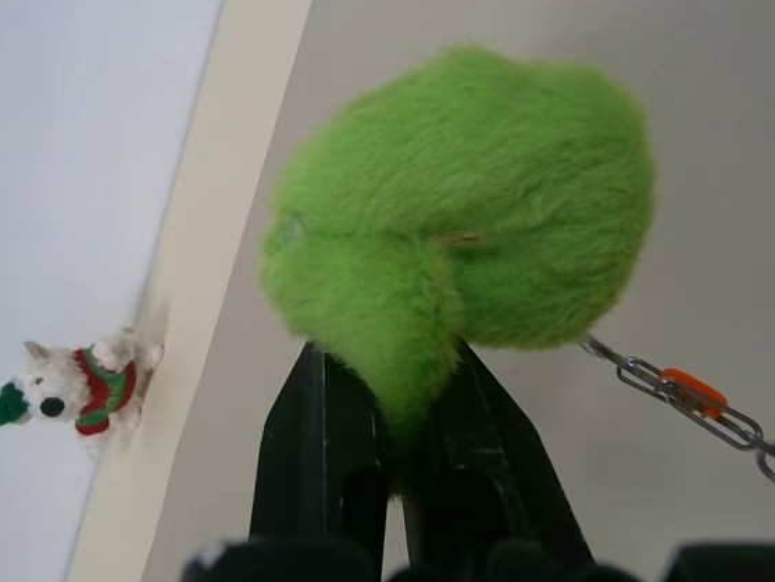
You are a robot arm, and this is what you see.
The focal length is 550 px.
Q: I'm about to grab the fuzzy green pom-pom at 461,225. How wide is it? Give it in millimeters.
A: I'd say 55 mm.
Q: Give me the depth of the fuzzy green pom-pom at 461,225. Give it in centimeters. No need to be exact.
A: Close to 7 cm.
